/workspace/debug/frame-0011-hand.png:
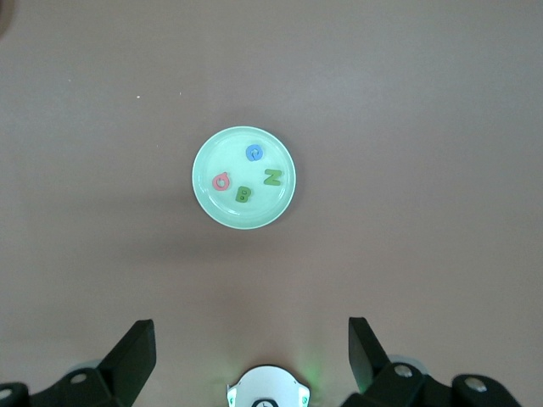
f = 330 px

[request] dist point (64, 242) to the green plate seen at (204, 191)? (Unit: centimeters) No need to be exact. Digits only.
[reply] 33
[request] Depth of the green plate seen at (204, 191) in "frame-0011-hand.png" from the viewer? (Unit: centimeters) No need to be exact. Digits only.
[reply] 65
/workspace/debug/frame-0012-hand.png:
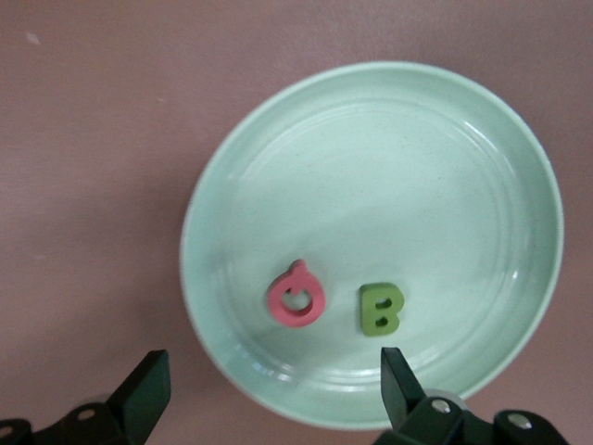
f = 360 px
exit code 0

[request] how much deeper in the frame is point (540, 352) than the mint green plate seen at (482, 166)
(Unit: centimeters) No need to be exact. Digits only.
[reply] 4
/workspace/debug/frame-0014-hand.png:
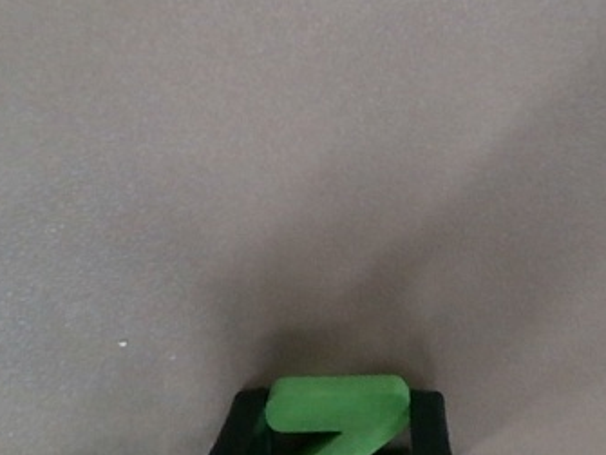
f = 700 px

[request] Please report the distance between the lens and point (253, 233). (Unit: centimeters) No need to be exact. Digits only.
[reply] 16
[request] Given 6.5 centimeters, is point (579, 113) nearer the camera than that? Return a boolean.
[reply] False
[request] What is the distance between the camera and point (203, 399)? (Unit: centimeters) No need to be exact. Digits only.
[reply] 17
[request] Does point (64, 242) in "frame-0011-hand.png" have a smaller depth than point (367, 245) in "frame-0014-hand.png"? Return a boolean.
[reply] False
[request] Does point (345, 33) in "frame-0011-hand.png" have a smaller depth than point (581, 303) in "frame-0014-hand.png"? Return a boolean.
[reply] False
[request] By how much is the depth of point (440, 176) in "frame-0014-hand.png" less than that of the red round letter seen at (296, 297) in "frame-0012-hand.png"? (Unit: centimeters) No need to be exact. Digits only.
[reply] 6
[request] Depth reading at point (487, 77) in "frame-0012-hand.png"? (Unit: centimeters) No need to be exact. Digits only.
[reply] 19
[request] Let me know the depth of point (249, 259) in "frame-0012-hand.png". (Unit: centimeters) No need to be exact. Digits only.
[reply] 20
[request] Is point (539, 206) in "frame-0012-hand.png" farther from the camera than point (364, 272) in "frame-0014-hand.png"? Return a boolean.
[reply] True
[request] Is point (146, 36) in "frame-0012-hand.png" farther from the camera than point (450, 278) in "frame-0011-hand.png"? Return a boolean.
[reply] False
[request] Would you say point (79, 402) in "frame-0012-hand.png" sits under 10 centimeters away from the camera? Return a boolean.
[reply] False
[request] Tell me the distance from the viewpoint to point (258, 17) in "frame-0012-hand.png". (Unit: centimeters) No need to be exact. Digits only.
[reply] 17
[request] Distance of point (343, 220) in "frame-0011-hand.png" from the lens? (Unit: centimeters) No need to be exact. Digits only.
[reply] 67
